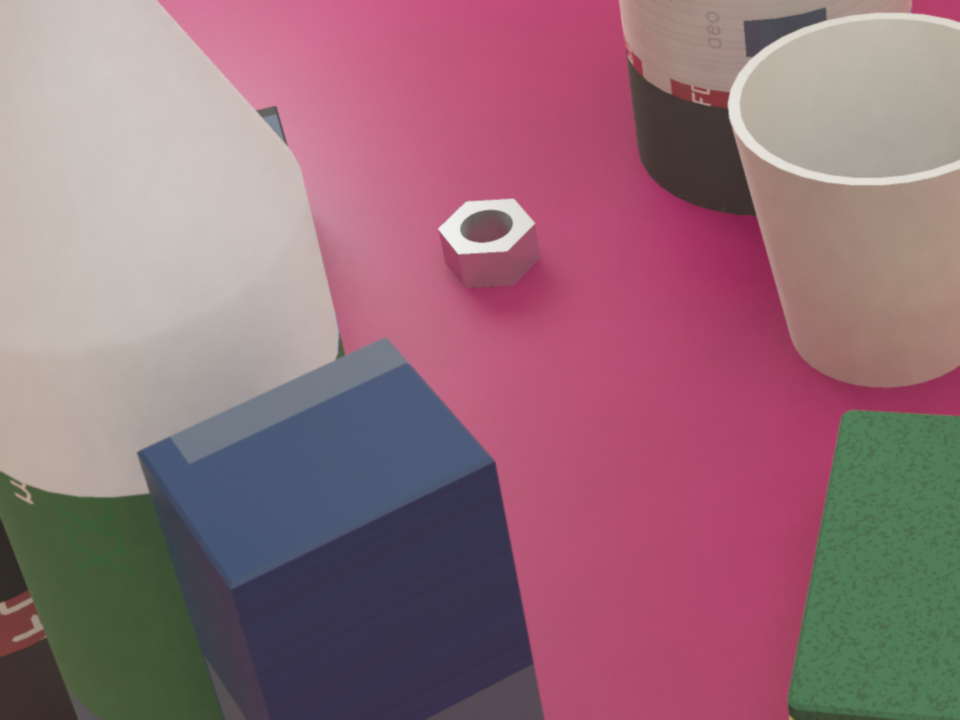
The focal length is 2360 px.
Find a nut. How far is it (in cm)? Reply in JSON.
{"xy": [489, 243], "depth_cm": 70.8}
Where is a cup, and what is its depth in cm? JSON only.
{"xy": [860, 234], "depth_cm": 61.0}
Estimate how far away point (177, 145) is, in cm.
41.6
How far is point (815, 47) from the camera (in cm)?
65.4
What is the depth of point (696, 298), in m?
0.696
